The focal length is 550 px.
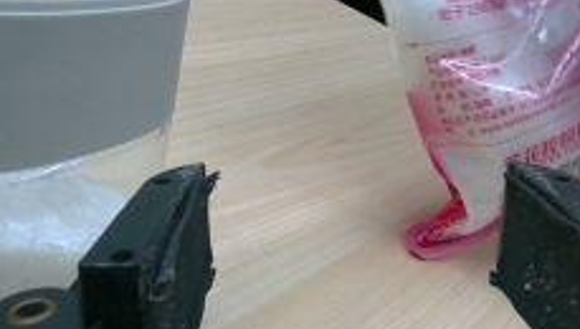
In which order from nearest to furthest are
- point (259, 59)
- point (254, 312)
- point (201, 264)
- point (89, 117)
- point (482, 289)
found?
point (201, 264), point (89, 117), point (254, 312), point (482, 289), point (259, 59)

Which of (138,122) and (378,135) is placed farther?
(378,135)

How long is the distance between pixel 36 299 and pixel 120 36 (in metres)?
0.07

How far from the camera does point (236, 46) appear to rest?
38.4cm

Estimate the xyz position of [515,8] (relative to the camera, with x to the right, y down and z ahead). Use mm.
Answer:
(83, -57, 197)

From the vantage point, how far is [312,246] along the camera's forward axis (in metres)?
0.23

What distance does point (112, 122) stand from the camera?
0.13 metres

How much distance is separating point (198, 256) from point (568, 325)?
5.9cm

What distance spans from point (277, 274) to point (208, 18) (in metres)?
0.26

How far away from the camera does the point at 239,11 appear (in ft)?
1.46

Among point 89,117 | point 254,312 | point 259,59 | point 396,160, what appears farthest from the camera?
point 259,59

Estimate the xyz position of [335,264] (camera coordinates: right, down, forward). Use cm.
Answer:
(1.9, 4.1, 22.3)

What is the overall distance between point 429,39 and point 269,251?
101mm

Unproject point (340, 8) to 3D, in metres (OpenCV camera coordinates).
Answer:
(0.049, -0.150, 0.527)

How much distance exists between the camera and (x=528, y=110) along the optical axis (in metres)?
0.20

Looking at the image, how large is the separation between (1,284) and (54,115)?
4.8 cm

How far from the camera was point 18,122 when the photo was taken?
11.3cm

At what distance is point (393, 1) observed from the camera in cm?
19.2

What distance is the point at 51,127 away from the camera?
11.8cm

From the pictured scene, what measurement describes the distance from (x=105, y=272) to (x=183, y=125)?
217mm

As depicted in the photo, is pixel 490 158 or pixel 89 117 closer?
pixel 89 117

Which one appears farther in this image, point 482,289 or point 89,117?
point 482,289

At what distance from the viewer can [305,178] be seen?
268 millimetres
